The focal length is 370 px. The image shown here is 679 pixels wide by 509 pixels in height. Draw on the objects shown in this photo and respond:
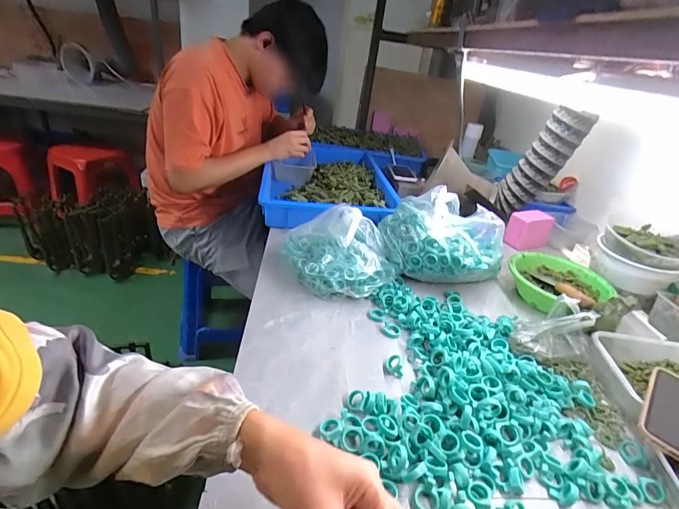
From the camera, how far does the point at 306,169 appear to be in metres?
1.210

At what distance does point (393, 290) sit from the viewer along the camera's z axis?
0.727m

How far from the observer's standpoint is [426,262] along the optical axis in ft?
2.407

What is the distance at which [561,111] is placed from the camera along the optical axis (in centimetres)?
93.5

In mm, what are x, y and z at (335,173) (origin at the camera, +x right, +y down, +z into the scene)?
(-12, -260, 1190)

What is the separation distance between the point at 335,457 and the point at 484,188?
3.166 ft

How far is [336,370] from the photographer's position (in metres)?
0.561

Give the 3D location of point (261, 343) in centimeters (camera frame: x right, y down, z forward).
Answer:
(-12.4, 14.1, 58.5)

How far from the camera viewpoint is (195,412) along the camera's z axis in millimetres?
297

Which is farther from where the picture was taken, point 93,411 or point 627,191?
point 627,191

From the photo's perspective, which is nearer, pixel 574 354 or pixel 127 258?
pixel 574 354

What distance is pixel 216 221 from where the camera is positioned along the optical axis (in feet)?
3.863

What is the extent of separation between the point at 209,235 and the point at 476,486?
0.981m

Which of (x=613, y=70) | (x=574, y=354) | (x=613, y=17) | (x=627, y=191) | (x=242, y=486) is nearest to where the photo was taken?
(x=242, y=486)

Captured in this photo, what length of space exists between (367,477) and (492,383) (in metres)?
0.315

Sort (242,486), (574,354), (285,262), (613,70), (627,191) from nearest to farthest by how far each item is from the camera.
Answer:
(242,486)
(613,70)
(574,354)
(285,262)
(627,191)

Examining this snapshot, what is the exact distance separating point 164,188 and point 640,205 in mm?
1356

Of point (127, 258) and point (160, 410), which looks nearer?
point (160, 410)

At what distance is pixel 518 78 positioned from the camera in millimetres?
959

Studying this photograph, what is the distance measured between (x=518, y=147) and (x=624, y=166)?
2.006 ft

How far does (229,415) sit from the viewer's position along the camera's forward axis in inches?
11.82

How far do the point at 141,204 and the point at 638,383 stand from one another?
7.198 feet

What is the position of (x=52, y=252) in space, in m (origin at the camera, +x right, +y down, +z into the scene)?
(-1.450, -0.010, 1.873)
